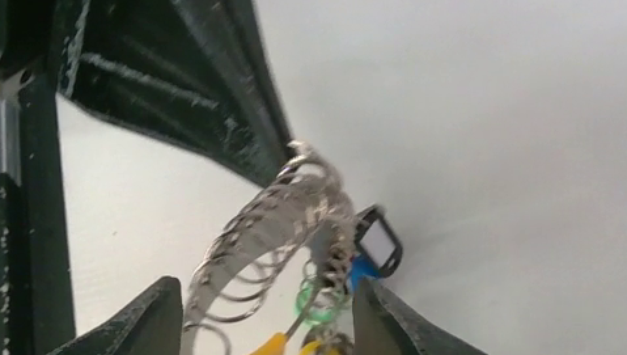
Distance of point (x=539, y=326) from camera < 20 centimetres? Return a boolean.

false

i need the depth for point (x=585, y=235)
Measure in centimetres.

Estimated at 32.7 centimetres.

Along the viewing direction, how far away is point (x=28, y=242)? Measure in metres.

Somewhere near 0.365 metres.

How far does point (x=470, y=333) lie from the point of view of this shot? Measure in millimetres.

I'd say 299 millimetres.

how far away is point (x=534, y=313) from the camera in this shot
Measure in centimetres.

I'd estimate 30.3 centimetres.

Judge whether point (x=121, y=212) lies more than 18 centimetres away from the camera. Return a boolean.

true

